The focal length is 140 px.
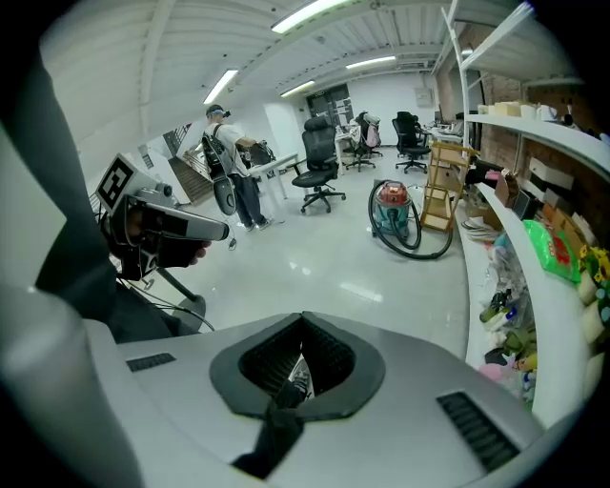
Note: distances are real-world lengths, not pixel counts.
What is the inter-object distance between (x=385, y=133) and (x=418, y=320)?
595.6 cm

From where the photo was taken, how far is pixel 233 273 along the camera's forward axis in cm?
149.9

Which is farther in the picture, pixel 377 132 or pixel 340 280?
pixel 377 132

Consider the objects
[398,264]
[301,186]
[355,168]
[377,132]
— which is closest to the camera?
[398,264]

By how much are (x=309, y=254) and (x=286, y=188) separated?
229.2cm

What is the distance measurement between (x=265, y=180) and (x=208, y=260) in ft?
4.47

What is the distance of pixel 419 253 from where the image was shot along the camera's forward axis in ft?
3.37

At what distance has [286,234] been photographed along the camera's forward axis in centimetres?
176.7

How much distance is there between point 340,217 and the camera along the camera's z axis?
1.73 meters

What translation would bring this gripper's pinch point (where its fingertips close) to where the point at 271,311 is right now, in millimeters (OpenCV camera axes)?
(-232, 484, 938)

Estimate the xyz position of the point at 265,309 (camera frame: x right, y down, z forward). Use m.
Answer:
(-0.290, 0.535, 1.069)

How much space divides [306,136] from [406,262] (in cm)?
201.2

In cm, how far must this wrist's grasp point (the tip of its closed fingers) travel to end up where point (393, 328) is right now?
94.9

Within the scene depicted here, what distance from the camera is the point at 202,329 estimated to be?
103.1 cm

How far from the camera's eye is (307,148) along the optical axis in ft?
6.18

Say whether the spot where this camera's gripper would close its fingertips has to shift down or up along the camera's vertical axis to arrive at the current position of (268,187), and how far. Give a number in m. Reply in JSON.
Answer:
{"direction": "up", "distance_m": 0.732}

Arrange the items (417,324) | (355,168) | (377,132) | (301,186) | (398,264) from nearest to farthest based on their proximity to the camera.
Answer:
(417,324)
(398,264)
(301,186)
(377,132)
(355,168)

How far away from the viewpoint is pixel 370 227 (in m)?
1.45

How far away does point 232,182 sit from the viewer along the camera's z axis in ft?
4.93

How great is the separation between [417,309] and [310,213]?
5.377 ft

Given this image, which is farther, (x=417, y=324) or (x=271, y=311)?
(x=271, y=311)

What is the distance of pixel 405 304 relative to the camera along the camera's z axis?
78.9cm

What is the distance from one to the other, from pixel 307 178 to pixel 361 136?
1827 millimetres

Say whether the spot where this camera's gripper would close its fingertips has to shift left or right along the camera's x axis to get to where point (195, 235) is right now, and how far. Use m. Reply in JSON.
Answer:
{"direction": "left", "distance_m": 0.118}

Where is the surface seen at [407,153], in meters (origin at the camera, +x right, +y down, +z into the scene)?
(1.947, -1.627, 2.076)

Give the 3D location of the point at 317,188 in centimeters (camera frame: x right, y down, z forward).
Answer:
(22.1, -75.0, 194.1)

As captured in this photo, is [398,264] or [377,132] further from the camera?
[377,132]
